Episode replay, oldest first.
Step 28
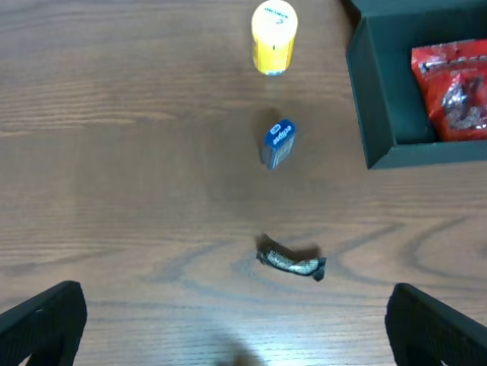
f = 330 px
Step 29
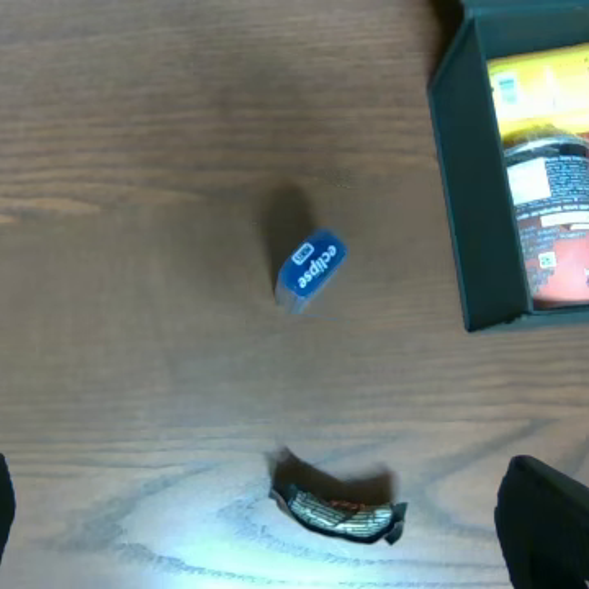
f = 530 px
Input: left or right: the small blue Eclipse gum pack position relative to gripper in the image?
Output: Right
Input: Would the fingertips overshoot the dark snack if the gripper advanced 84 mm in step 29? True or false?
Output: False
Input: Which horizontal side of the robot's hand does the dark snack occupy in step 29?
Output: Right
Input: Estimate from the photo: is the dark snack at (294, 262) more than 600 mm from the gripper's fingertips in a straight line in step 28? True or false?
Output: False
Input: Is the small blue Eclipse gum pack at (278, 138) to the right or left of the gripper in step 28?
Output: Right
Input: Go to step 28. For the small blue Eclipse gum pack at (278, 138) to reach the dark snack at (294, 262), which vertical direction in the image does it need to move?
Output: Down
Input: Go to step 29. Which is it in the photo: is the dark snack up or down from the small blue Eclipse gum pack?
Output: Down
